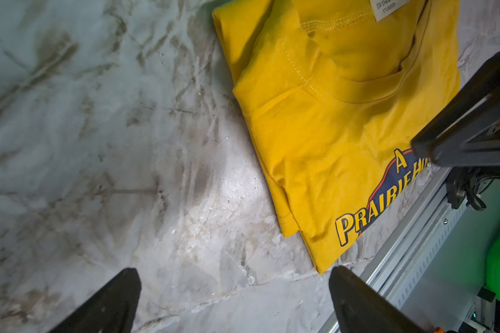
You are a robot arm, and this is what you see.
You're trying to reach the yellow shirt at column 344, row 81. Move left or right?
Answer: right
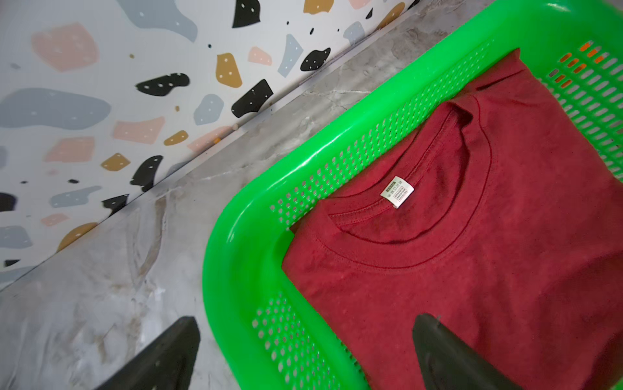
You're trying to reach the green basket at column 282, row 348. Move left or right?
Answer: left
